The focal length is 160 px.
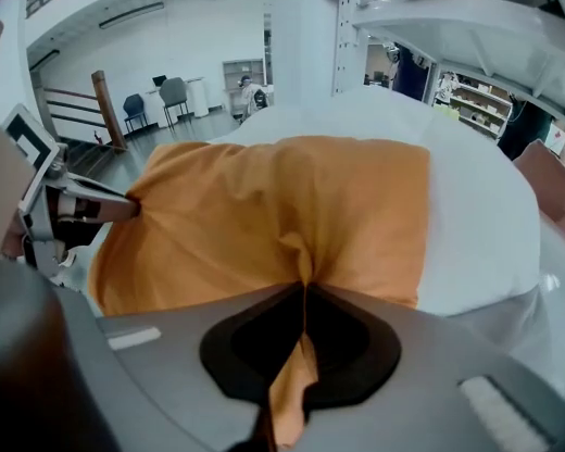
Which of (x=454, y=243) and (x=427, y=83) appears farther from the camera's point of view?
(x=427, y=83)

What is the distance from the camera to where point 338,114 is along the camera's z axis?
0.793ft

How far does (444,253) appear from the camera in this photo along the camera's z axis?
12.3 centimetres

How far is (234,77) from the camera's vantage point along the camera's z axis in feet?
8.614

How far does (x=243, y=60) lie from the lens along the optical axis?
241.4cm

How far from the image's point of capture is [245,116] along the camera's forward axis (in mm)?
2890

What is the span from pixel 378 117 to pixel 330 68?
0.945 ft

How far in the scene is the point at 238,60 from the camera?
7.810 ft

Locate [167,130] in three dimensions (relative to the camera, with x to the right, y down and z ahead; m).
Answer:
(-2.042, -1.539, 2.290)

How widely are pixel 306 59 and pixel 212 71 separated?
12.157 feet

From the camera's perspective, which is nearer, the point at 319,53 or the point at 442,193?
the point at 442,193

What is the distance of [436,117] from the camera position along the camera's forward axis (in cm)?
13.7

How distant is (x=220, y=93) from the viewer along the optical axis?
2.769 metres

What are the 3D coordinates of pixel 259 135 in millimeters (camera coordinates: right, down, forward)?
(-59, -207, 343)

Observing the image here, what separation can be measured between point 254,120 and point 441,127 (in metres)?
0.394

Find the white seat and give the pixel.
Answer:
(479,223)

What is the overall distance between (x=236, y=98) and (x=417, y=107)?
406.0 centimetres

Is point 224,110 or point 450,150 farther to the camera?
point 224,110
